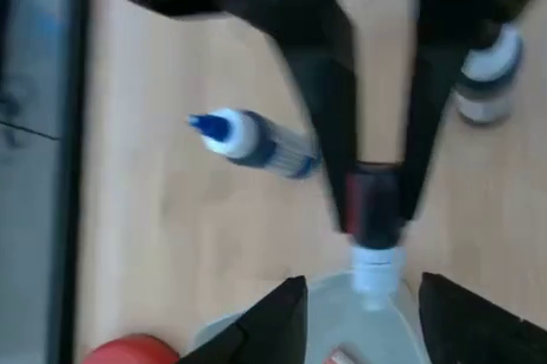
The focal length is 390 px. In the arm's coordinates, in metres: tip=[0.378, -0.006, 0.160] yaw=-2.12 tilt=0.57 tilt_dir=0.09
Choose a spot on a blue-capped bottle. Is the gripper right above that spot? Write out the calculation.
Blue-capped bottle: at (241, 136)
Going straight down, the gripper lands at: (363, 283)
Gap right in the picture ≈ -0.090 m
Gap up in the picture ≈ 0.075 m
Picture right, in the arm's axes = (cos(yaw), sin(yaw)) = (cos(-2.12), sin(-2.12)) = (-0.522, -0.853)
Picture up, in the arm's axes = (-sin(yaw), cos(yaw)) = (0.853, -0.522)
Move = gap right × picture right + gap up × picture up = -0.090 × (-0.522, -0.853) + 0.075 × (0.853, -0.522) = (0.111, 0.038) m
Goal = tip + move = (0.378, -0.006) + (0.111, 0.038) = (0.489, 0.032) m
Distance to move = √(0.111² + 0.038²) = 0.117 m
Lined up (within 0.02 m)? 0.117 ≥ 0.02, so no
